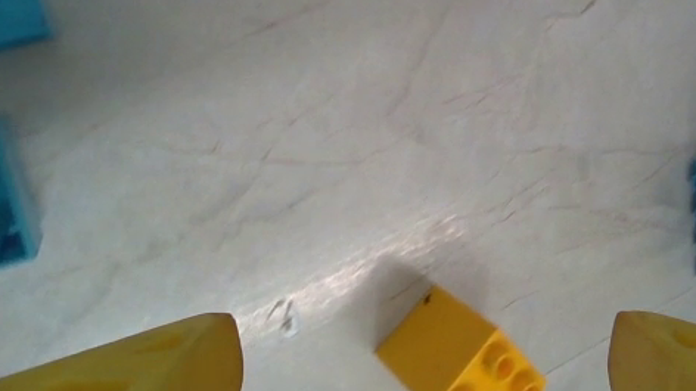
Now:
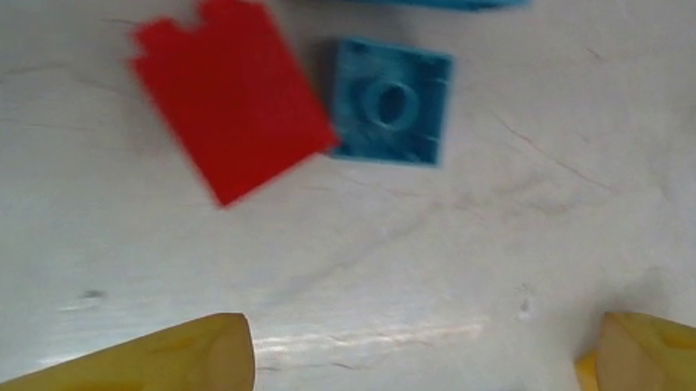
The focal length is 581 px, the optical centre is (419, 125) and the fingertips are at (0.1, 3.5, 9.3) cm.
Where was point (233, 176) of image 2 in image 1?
out of view
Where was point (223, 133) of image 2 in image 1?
out of view
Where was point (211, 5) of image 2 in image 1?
out of view
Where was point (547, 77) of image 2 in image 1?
[205, 72]
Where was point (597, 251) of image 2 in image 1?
[357, 233]
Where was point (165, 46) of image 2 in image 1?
out of view
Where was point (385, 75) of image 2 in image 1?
out of view
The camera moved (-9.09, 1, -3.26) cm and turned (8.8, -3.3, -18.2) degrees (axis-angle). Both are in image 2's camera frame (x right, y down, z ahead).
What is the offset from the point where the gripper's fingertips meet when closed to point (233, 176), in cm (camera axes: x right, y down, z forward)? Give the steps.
Same point in image 1: out of view, so can't triangulate
Estimated depth ≈ 13.1 cm
Right of the camera = (x - centre x) × depth / focal length = (233 - 419) × 13.1 / 581 = -4.2 cm
Down from the camera = (y - centre y) × depth / focal length = (176 - 125) × 13.1 / 581 = 1.1 cm
Offset = (right, down, depth) - fingertips = (-4.2, 1.1, 13.1) - (0.1, 3.5, 9.3) = (-4.3, -2.4, 3.8) cm
Between the fingers? no
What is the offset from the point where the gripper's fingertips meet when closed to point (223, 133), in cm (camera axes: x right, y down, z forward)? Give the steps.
Same point in image 1: out of view, so can't triangulate
Estimated depth ≈ 12.9 cm
Right of the camera = (x - centre x) × depth / focal length = (223 - 419) × 12.9 / 581 = -4.4 cm
Down from the camera = (y - centre y) × depth / focal length = (133 - 125) × 12.9 / 581 = 0.2 cm
Offset = (right, down, depth) - fingertips = (-4.4, 0.2, 12.9) - (0.1, 3.5, 9.3) = (-4.5, -3.3, 3.6) cm
Between the fingers? no
